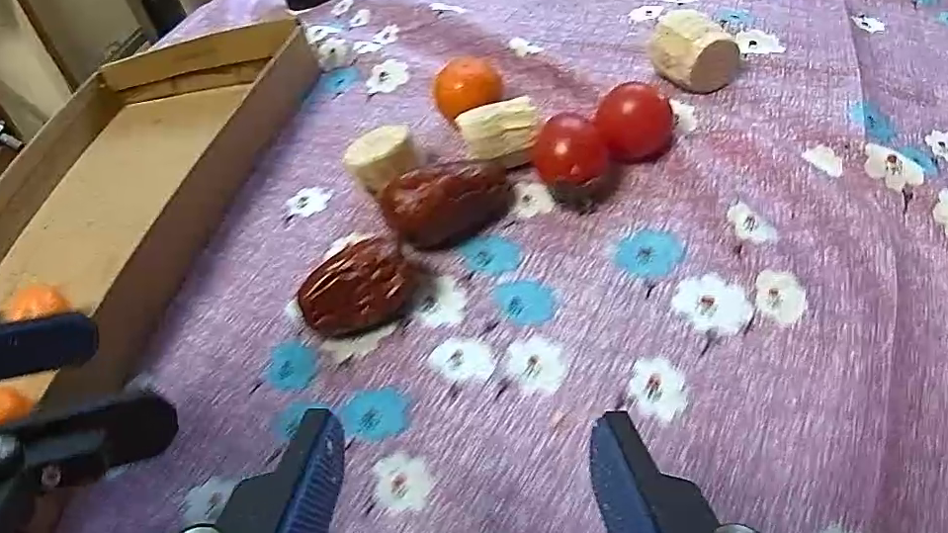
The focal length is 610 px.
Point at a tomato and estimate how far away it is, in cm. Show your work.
Position in the image: (632, 114)
Endpoints: (616, 86), (655, 156)
Apparent size = sqrt((655 - 616)^2 + (156 - 86)^2) = 80 px
Real size ≈ 3.1 cm
Depth = focal length * real size / apparent size = 610 * 3.1 / 80 = 23.6 cm
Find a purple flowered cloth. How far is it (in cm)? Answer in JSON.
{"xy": [917, 293], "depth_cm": 16.2}
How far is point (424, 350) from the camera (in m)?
0.204
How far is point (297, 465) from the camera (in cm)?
9.5
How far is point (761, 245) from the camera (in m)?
0.190
